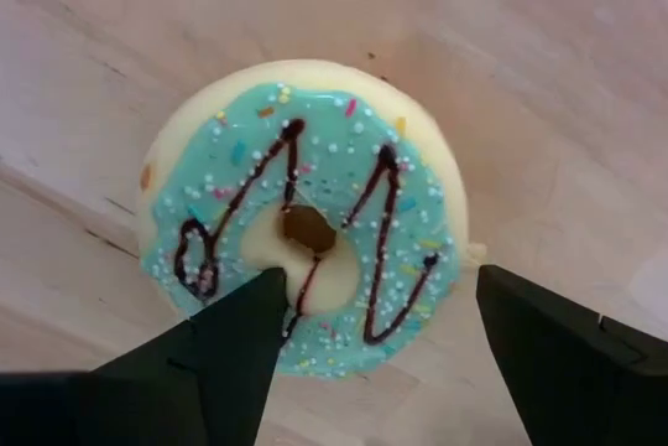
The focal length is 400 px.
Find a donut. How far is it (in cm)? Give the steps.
Position in the image: (299, 179)
Edge pixels: (165, 127), (447, 295)
Span in the image = sqrt((447 - 165)^2 + (295 - 127)^2) = 328 px
Physical span ≈ 7.5 cm
Distance from the camera = focal length * physical span / span in the image = 400 * 7.5 / 328 = 9.1 cm
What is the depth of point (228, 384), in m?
0.067
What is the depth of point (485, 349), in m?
0.138
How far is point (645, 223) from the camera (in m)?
0.123
